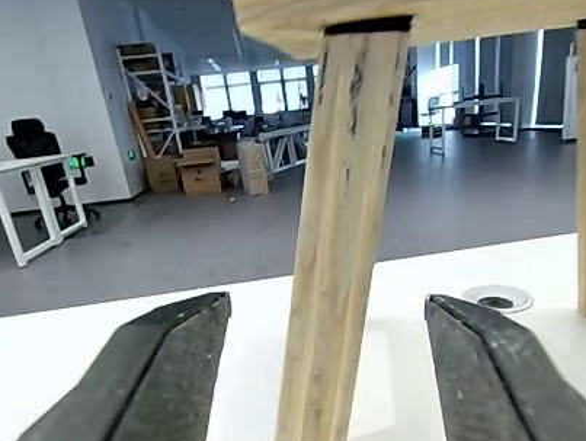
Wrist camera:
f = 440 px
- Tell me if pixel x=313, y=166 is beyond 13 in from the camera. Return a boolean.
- false
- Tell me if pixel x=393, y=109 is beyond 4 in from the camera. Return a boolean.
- true
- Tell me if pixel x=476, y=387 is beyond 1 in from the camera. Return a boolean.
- true
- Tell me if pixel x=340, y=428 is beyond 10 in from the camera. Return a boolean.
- false
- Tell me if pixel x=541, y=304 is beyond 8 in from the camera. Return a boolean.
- true
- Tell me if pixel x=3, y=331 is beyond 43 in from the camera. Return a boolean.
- false
